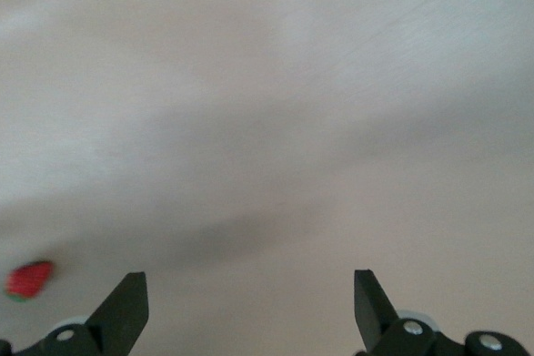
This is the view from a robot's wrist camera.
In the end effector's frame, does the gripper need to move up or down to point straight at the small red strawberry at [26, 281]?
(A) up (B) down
B

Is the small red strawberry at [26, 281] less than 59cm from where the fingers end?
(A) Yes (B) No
A

